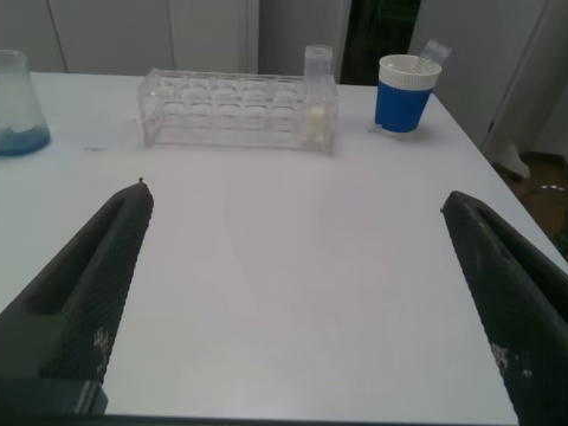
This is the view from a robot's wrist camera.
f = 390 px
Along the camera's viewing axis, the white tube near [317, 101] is 458 mm out.
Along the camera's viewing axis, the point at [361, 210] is 401 mm out.
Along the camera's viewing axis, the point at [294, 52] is 1269 mm out.
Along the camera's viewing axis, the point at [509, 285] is 90 mm out.
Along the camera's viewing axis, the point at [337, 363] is 267 mm out.
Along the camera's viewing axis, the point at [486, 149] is 1643 mm out.
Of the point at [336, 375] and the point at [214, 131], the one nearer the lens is the point at [336, 375].
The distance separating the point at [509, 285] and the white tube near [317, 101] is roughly 398 mm.
